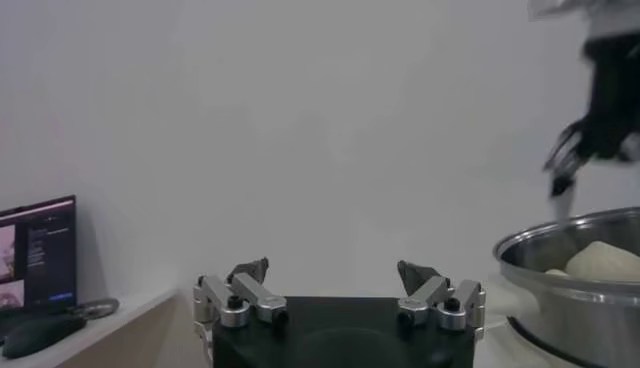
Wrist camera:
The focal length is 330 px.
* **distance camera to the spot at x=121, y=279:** 0.803 metres
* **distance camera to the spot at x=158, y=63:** 0.783 metres
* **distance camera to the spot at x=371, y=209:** 0.693 metres
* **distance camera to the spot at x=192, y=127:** 0.767 metres
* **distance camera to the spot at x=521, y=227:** 0.647 metres
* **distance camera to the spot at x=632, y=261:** 0.362 metres
